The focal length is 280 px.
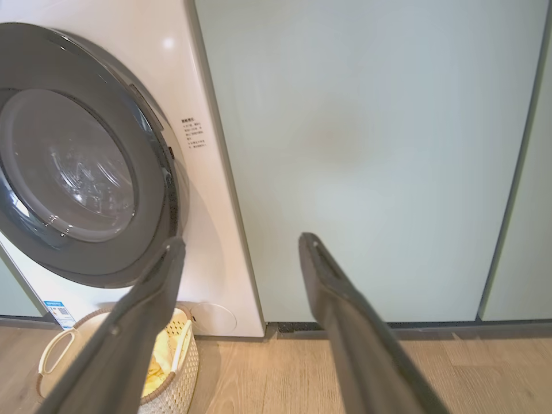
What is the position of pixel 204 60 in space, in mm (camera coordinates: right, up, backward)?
(-96, 198, -369)

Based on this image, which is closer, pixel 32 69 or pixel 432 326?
pixel 32 69

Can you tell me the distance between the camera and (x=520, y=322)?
0.578 m

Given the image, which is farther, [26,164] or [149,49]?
[26,164]

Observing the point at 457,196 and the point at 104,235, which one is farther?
the point at 104,235

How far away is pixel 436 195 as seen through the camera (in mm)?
448

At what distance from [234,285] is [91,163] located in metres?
0.357

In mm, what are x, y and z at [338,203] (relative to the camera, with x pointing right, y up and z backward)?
(97, 6, -461)

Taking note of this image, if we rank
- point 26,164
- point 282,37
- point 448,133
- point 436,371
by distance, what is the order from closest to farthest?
1. point 282,37
2. point 448,133
3. point 26,164
4. point 436,371

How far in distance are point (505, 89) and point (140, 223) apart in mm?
567

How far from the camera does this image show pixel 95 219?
1.762ft

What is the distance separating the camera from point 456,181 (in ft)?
1.429

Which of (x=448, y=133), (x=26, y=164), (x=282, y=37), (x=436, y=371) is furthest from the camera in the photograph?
(x=436, y=371)

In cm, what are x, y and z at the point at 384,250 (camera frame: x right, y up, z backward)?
(18.1, -7.4, -50.1)

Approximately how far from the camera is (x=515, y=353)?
0.591 metres

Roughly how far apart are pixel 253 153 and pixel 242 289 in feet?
0.945

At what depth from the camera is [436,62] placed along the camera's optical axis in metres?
0.361

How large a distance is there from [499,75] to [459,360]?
528mm

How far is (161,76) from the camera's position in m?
0.374

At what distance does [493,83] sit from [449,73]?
57 millimetres

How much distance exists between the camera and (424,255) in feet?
1.647

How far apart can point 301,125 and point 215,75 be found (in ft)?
0.446

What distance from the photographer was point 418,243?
19.34 inches
